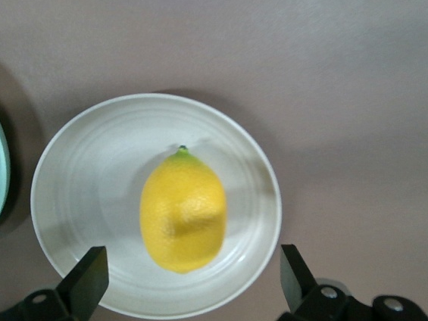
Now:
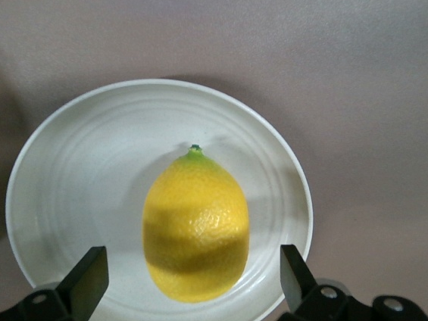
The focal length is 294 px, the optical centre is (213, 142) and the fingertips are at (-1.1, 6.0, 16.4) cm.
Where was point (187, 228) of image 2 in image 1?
[174, 209]
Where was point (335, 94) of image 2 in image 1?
[300, 103]
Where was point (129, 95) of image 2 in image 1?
[129, 105]
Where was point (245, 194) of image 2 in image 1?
[224, 185]
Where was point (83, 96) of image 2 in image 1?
[93, 107]
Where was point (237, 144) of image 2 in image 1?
[218, 145]
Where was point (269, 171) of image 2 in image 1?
[245, 167]
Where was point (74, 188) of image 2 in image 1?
[85, 183]
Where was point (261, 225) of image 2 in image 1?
[241, 213]
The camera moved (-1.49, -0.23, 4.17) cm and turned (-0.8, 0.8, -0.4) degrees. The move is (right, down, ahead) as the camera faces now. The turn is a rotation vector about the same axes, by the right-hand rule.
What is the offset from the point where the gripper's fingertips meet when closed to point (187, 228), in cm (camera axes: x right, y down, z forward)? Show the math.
Same point in image 1: (174, 209)
Lens distortion: small
Corrected for the turn = (174, 209) rotated by (0.8, -0.8, 0.4) degrees = (169, 205)
Disparity in y = 205 − 228 = -23 px
Pixels from centre = 205 − 142 = 63 px
Depth = (focal length × move down − pixels from centre × move ahead) ÷ disparity = (294 × (-0.23) − 63 × 4.17) ÷ (-23) = (-67.62 − 262.71) ÷ (-23) = -330.33 ÷ (-23) = 14.4 cm
Right of the camera = (x − centre x) × depth ÷ focal length = (187 − 213) × 14.4 ÷ 294 = -1.3 cm
Down from the camera = (y − centre y) × depth ÷ focal length = (228 − 142) × 14.4 ÷ 294 = 4.2 cm
From the fingertips = (right, down, depth) − fingertips = (-1.3, 4.2, 14.4) − (-1.1, 6.0, 16.4) = (-0.2, -1.8, -2.0) cm
Between the fingers? no
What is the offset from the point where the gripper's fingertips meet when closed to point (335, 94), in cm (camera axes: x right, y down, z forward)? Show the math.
Same point in image 1: (300, 103)
Lens distortion: small
Corrected for the turn = (300, 103) rotated by (0.8, -0.8, 0.4) degrees = (296, 100)
Disparity in x = 296 − 335 = -39 px
Pixels from centre = 296 − 213 = 83 px
Depth = (focal length × move right − pixels from centre × move ahead) ÷ disparity = (294 × (-1.49) − 83 × 4.17) ÷ (-39) = (-438.06 − 346.11) ÷ (-39) = -784.17 ÷ (-39) = 20.1 cm
Right of the camera = (x − centre x) × depth ÷ focal length = (335 − 213) × 20.1 ÷ 294 = 8.3 cm
Down from the camera = (y − centre y) × depth ÷ focal length = (94 − 142) × 20.1 ÷ 294 = -3.3 cm
From the fingertips = (right, down, depth) − fingertips = (8.3, -3.3, 20.1) − (-1.1, 6.0, 16.4) = (9.4, -9.3, 3.7) cm
Between the fingers? no
